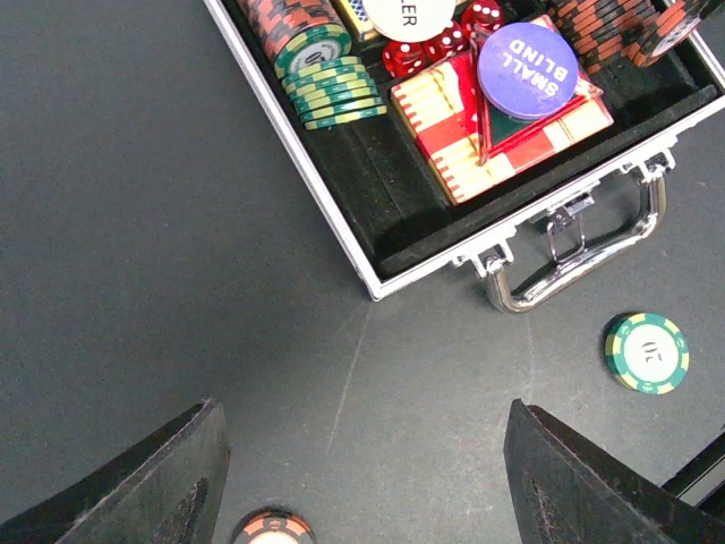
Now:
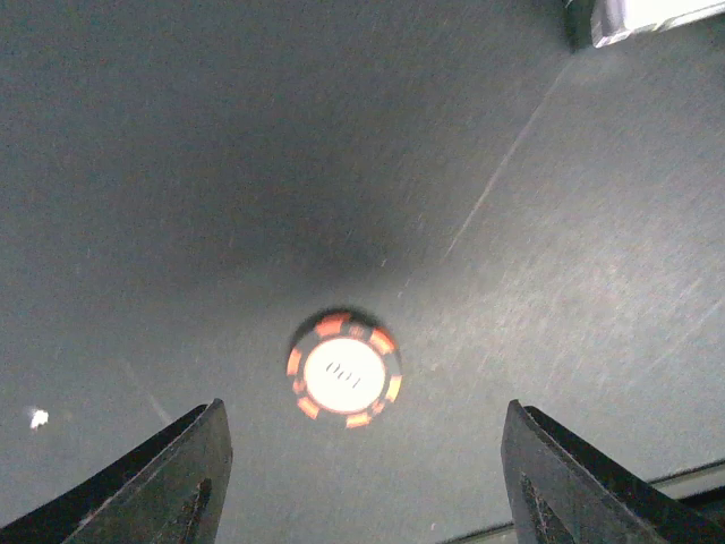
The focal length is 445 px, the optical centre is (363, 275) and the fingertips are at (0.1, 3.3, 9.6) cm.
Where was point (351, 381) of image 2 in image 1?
out of view
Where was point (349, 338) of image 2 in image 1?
[270, 531]
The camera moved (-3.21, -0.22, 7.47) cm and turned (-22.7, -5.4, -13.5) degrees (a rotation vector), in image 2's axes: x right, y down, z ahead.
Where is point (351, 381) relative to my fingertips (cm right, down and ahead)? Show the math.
Same point in image 1: out of view, so can't triangulate
Depth by eye ≈ 15.5 cm
Right of the camera = (x - centre x) × depth / focal length = (351 - 363) × 15.5 / 445 = -0.4 cm
Down from the camera = (y - centre y) × depth / focal length = (381 - 275) × 15.5 / 445 = 3.7 cm
From the fingertips = (right, down, depth) - fingertips = (-0.4, 3.7, 15.5) - (0.1, 3.3, 9.6) = (-0.5, 0.4, 5.9) cm
Between the fingers? no
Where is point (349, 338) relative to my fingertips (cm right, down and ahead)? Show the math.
Same point in image 1: (270, 531)
Lens distortion: small
Without the rotation = (270, 531) rotated by (22.7, 5.4, 13.5) degrees = (291, 311)
Shift in x = 291 - 349 = -58 px
Pixels from centre = 291 - 363 = -72 px
Depth = (focal length × move right - pixels from centre × move ahead) / shift = (445 × (-3.21) - (-72) × 7.47) / (-58) = (-1428.45 - (-537.84)) / (-58) = -890.61 / (-58) = 15.4 cm
Right of the camera = (x - centre x) × depth / focal length = (349 - 363) × 15.4 / 445 = -0.5 cm
Down from the camera = (y - centre y) × depth / focal length = (338 - 275) × 15.4 / 445 = 2.2 cm
From the fingertips = (right, down, depth) - fingertips = (-0.5, 2.2, 15.4) - (0.1, 3.3, 9.6) = (-0.6, -1.1, 5.8) cm
Between the fingers? no
